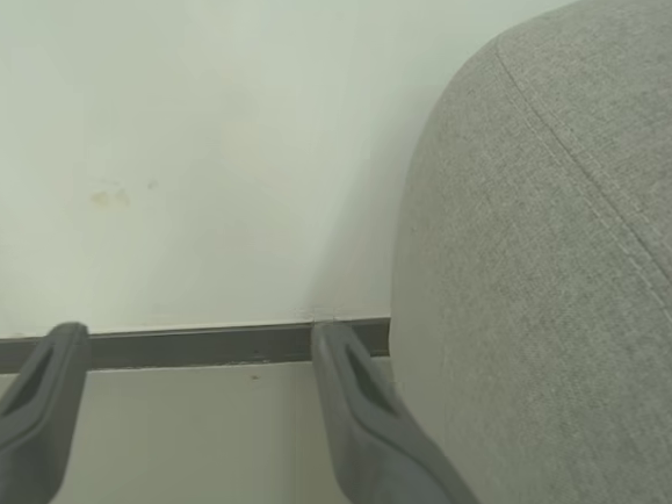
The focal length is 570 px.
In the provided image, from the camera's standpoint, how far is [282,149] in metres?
0.44

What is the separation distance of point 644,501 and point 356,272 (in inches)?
14.98

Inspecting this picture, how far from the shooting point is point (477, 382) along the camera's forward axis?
0.22m

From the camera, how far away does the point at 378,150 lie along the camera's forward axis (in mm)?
441

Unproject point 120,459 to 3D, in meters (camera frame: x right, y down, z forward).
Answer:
(-0.195, 0.189, 0.479)

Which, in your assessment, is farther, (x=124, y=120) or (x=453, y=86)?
(x=124, y=120)

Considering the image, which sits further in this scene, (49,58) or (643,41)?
(49,58)

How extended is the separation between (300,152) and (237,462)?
0.27 m

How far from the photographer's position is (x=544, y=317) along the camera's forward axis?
187mm

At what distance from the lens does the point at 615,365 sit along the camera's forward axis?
155mm

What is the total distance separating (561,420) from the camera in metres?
0.17

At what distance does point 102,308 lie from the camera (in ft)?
1.71

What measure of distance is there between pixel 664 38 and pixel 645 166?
0.266ft

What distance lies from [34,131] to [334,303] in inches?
11.47

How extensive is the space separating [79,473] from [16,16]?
0.37 meters

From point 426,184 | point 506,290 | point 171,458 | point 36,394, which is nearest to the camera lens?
point 36,394

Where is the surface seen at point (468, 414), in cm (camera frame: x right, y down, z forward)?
(4.9, 6.1, 22.0)

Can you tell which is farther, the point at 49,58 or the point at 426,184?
the point at 49,58

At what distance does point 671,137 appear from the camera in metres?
0.19

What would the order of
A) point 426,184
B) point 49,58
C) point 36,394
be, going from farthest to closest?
point 49,58, point 426,184, point 36,394

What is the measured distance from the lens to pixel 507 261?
216mm

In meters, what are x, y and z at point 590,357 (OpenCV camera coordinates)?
(0.067, 0.028, 0.163)

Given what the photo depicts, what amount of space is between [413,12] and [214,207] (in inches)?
7.78
